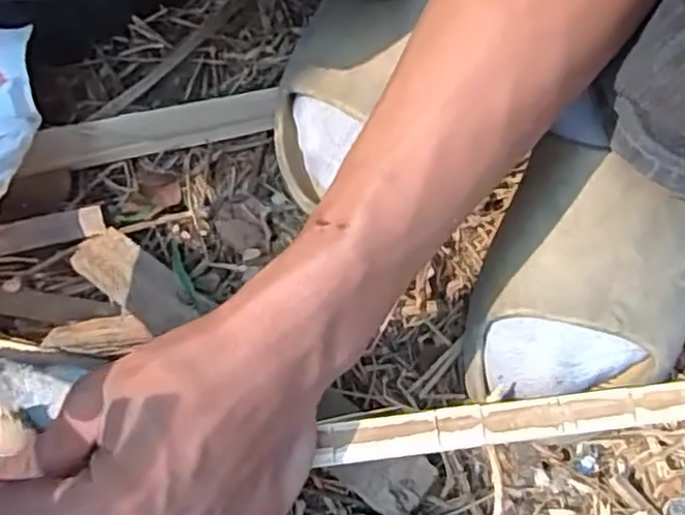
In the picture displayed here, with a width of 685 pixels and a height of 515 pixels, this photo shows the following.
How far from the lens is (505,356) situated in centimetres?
33.6

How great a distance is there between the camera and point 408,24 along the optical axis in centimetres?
37.9

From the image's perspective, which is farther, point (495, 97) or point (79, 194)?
point (79, 194)

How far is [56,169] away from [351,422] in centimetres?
27.6

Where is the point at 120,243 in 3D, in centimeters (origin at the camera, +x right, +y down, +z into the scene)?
(-12.1, -0.6, 40.9)

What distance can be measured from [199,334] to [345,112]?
178 millimetres

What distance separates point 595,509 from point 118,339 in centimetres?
27.1

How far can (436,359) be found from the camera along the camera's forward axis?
14.67 inches

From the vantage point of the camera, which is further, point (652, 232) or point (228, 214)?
point (228, 214)

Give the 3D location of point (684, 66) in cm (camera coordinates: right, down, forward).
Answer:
(12.0, -6.7, 23.7)

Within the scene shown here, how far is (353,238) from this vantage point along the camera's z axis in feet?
0.846

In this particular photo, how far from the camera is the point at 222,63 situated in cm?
48.9

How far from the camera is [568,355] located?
323mm

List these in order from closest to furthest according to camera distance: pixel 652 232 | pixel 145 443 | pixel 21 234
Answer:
pixel 145 443, pixel 652 232, pixel 21 234

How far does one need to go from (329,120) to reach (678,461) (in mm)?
267

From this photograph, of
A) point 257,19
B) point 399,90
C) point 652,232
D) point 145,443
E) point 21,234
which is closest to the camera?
point 145,443

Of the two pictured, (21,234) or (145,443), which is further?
(21,234)

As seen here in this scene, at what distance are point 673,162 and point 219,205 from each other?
26.3cm

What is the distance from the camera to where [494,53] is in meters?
0.253

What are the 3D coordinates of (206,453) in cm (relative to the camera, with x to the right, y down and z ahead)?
(-4.7, 6.9, 24.7)

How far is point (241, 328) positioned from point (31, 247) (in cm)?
21.8

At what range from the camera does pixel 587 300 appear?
12.48 inches

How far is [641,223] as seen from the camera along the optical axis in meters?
0.319
